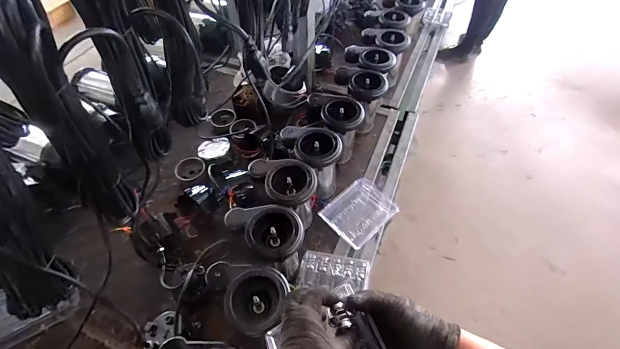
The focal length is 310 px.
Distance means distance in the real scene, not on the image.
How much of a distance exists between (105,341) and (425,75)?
1.343 m

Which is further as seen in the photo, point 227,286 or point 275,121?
point 275,121

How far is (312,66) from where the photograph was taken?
46.35 inches

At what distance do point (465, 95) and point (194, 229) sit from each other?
2.349m

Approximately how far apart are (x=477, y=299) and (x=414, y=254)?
366mm

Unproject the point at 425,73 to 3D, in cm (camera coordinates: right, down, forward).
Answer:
(48.0, -41.7, 127.7)

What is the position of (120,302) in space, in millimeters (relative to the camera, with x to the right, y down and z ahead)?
(-436, 293, 708)

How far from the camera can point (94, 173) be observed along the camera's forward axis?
0.417 metres

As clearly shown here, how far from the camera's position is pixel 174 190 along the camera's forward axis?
948 mm

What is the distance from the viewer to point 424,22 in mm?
1548

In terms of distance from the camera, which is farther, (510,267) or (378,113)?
(510,267)

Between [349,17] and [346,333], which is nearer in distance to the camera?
[346,333]

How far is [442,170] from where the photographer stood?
196.9cm

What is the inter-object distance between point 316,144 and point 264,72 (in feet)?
1.208

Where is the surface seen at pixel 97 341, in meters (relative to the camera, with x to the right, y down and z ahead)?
(-0.465, 0.366, 0.675)

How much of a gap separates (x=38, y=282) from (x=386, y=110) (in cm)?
102.3

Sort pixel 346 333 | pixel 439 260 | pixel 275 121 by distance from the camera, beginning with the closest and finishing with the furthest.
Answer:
pixel 346 333 → pixel 275 121 → pixel 439 260

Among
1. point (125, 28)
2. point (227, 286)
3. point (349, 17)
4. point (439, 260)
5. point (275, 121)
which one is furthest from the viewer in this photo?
point (439, 260)

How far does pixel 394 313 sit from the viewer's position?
416 millimetres

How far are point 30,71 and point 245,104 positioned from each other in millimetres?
826

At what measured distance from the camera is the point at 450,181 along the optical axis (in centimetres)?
196.0

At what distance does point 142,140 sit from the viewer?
1.655ft

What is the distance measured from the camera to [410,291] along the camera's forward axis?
165.1 cm
